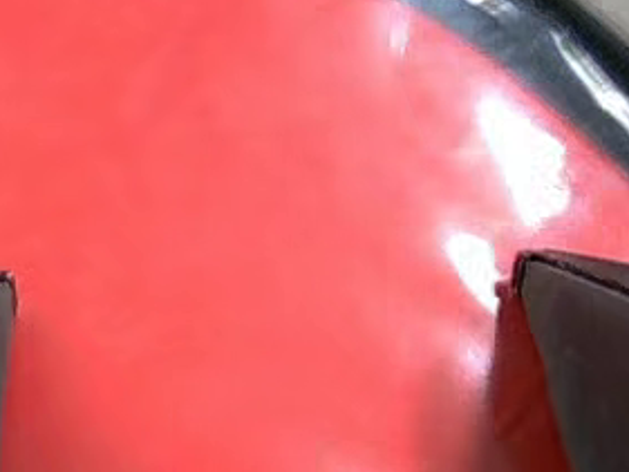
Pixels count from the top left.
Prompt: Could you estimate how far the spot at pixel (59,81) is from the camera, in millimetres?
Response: That's 126 millimetres.

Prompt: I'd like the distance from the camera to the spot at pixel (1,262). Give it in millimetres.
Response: Roughly 113 millimetres.

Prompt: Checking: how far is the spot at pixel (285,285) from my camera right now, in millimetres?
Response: Around 115 millimetres.

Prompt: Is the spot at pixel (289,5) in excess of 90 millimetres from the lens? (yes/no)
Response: yes

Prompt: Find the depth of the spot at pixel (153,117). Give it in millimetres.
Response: It's roughly 125 millimetres from the lens.

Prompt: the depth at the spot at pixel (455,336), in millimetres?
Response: The spot at pixel (455,336) sits about 114 millimetres away.

